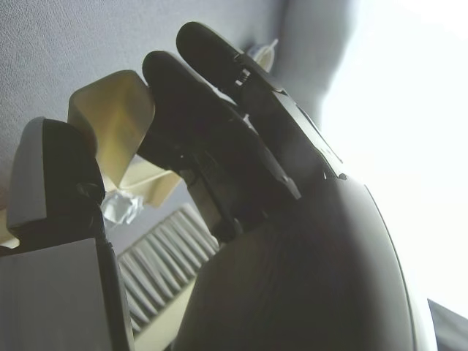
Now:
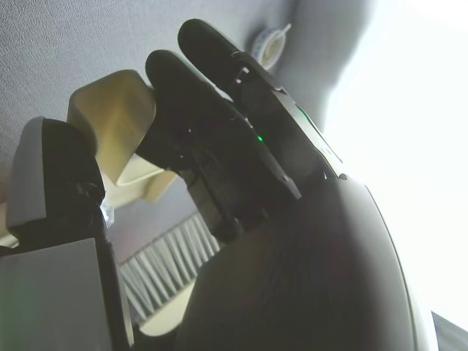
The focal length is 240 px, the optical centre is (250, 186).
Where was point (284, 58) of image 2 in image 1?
[276, 68]
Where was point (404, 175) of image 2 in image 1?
[402, 173]
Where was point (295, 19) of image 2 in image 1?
[283, 32]
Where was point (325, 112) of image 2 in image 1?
[320, 117]
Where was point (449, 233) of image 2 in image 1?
[453, 227]
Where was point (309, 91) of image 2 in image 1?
[303, 98]
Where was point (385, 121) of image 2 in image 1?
[379, 121]
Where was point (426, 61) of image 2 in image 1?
[412, 62]
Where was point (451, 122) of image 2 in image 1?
[442, 119]
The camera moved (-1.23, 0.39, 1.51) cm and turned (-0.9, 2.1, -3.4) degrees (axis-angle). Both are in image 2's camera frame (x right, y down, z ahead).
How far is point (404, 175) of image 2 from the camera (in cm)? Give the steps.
Same point in image 1: (402, 173)
Lens distortion: small
With the camera's turn undone = (402, 173) rotated by (0.9, -2.1, 3.4) degrees = (391, 178)
Disparity in x = 391 - 404 = -13 px
Pixels from centre = 391 - 250 = 141 px
Depth = (focal length * move right - pixels from centre * move ahead) / disparity = (240 * (-1.23) - 141 * 1.51) / (-13) = (-295.2 - 212.91) / (-13) = -508.11 / (-13) = 39.1 cm
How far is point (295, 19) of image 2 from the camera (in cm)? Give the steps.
Same point in image 1: (283, 32)
Lens distortion: small
With the camera's turn undone = (283, 32) rotated by (0.9, -2.1, 3.4) degrees = (284, 29)
Disparity in x = 284 - 295 = -11 px
Pixels from centre = 284 - 250 = 34 px
Depth = (focal length * move right - pixels from centre * move ahead) / disparity = (240 * (-1.23) - 34 * 1.51) / (-11) = (-295.2 - 51.34) / (-11) = -346.54 / (-11) = 31.5 cm
